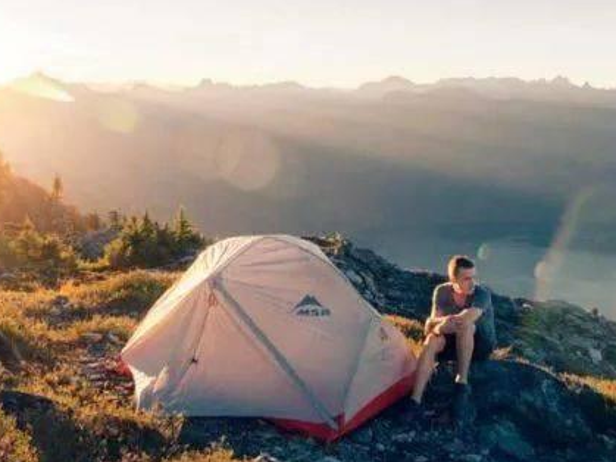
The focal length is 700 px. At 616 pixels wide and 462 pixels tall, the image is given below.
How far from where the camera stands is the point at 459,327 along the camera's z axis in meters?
10.6

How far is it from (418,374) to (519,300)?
16.3 m

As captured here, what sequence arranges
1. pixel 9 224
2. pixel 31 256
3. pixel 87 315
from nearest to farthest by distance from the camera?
pixel 87 315
pixel 31 256
pixel 9 224

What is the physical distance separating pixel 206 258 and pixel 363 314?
2.93 metres

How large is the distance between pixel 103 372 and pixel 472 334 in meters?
6.29

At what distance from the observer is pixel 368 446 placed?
986cm

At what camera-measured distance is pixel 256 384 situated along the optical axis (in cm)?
1038

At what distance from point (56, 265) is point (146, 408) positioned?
15.6m

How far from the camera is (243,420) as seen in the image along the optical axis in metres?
10.5

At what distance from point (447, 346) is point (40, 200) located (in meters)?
43.4

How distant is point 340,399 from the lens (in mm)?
10213

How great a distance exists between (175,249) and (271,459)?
17.1 metres

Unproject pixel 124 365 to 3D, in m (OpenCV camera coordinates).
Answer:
(-3.14, 2.29, 12.12)

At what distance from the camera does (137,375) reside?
441 inches

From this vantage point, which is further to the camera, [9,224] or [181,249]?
[9,224]

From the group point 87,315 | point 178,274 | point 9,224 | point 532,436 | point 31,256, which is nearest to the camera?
point 532,436

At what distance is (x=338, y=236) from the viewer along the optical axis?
26.0 meters

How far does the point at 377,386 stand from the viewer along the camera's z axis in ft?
35.2

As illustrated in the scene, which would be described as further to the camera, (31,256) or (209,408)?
(31,256)

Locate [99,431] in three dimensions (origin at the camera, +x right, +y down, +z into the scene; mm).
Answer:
(-2594, 2485, 8850)

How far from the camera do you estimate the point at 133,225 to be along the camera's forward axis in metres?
25.0

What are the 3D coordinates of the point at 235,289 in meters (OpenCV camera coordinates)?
(-1.10, 0.88, 10.70)
